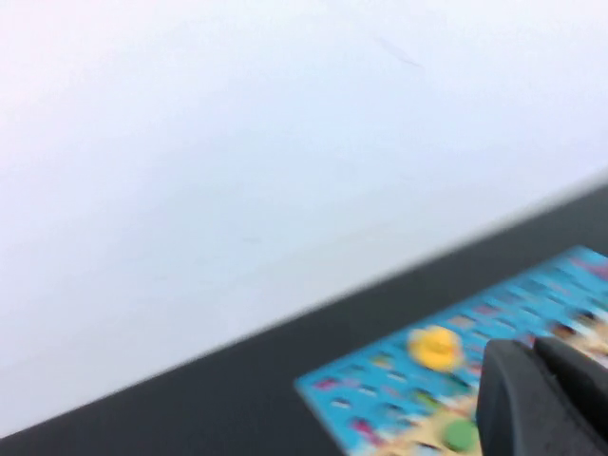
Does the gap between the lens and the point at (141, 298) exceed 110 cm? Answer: No
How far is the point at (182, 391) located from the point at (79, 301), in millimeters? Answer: 141 mm or so.
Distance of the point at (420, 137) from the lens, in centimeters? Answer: That's 71 cm.
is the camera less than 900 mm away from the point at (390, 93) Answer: Yes
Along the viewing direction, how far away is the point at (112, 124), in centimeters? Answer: It's roughly 52 cm from the lens.
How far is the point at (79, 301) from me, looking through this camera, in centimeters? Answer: I'd say 58 cm.
